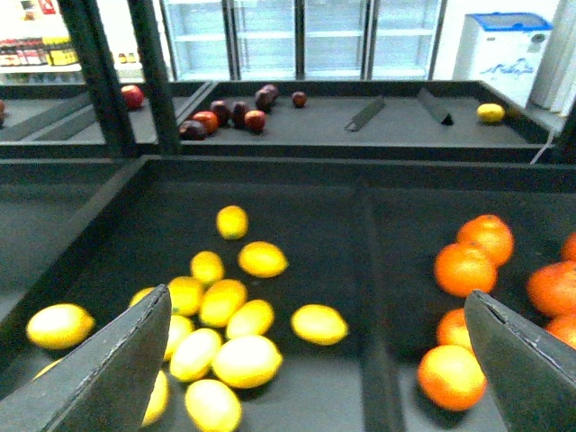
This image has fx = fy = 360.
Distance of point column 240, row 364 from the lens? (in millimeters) 461
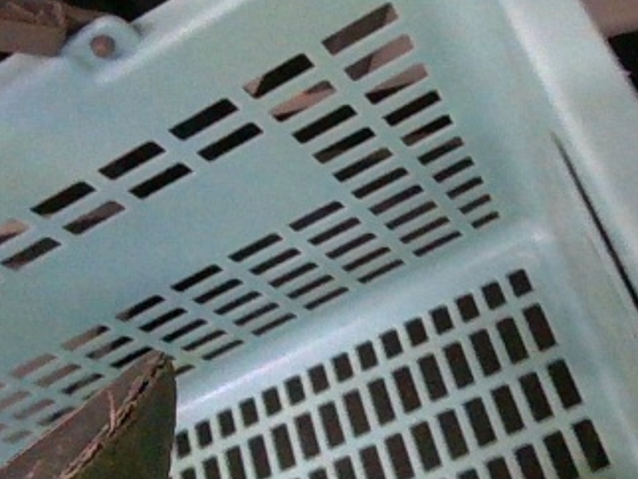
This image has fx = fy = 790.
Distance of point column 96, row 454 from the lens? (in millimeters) 84
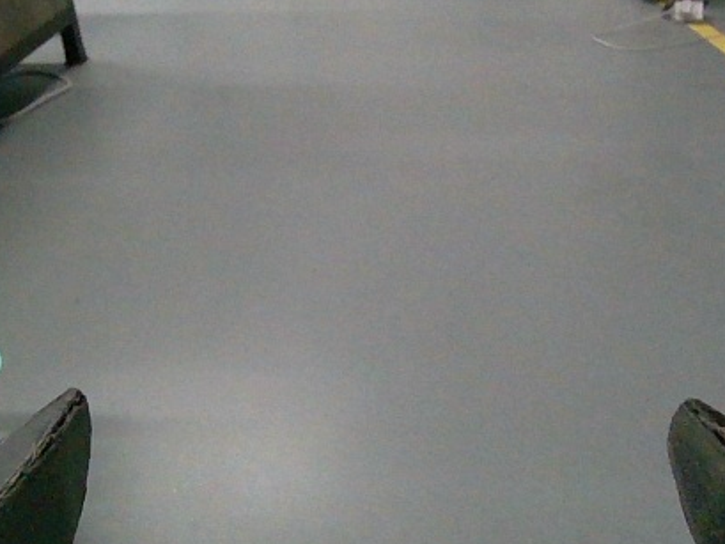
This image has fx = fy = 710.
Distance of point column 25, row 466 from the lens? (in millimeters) 78
